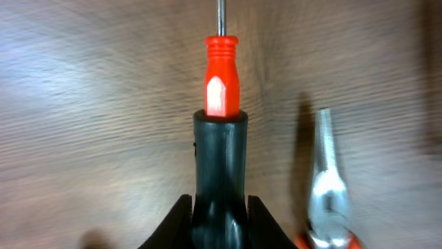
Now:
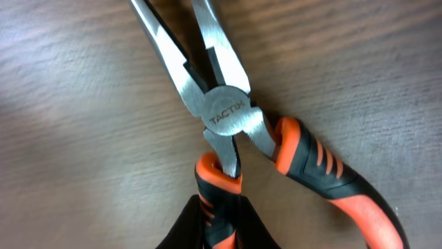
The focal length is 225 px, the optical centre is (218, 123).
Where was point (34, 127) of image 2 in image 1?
[120, 232]
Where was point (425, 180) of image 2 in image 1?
out of view
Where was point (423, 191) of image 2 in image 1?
out of view
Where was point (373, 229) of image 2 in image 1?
out of view
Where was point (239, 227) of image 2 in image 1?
on the gripper
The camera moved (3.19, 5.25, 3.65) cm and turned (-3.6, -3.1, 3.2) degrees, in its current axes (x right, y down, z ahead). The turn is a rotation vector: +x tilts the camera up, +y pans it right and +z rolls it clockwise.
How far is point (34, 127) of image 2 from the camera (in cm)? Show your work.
In image 1: (120, 232)
Lens distortion: small
Without the rotation = (120, 232) rotated by (3.6, 3.1, -3.2) degrees = (142, 218)
Parallax in x = 142 - 34 = 108 px
Pixels from centre = 142 - 218 = -76 px
Depth = (focal length * move right - pixels from centre * move ahead) / parallax = (225 * 3.19 - (-76) * 3.65) / 108 = (717.75 - (-277.4)) / 108 = 995.15 / 108 = 9.2 cm
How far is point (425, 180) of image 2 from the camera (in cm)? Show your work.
In image 1: out of view, so can't triangulate
Depth by eye ≈ 9.4 cm
